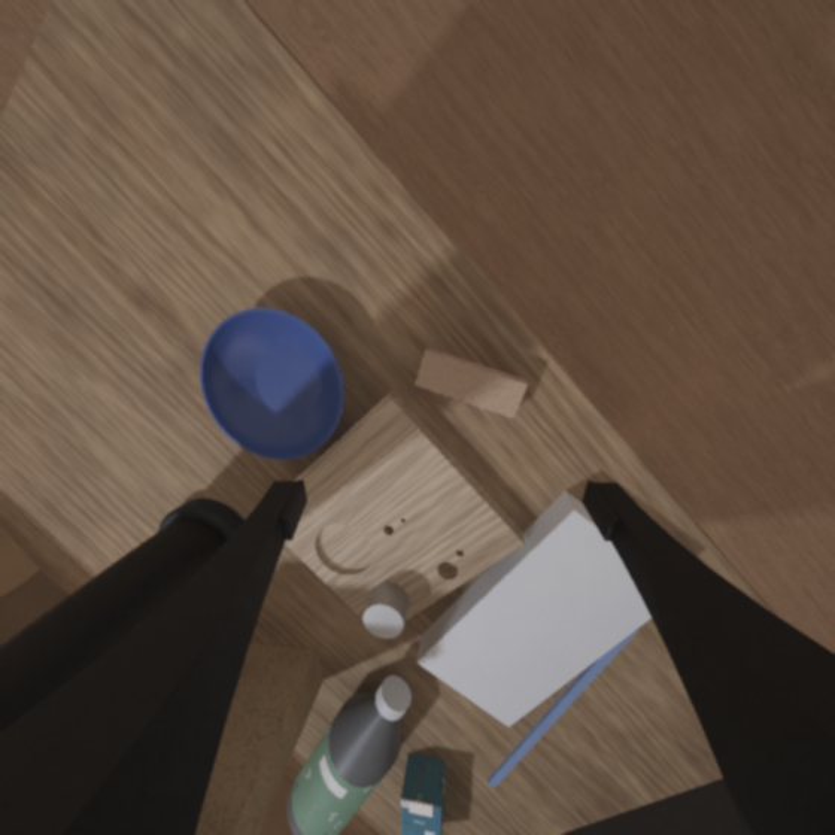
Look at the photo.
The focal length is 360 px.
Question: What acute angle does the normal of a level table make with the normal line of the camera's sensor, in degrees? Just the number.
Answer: 18

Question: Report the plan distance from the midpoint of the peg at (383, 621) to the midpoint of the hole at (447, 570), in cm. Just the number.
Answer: 6.1

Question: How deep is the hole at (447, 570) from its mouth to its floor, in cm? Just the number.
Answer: 1.0

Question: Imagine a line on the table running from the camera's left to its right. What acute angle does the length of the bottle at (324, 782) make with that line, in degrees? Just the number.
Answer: 63

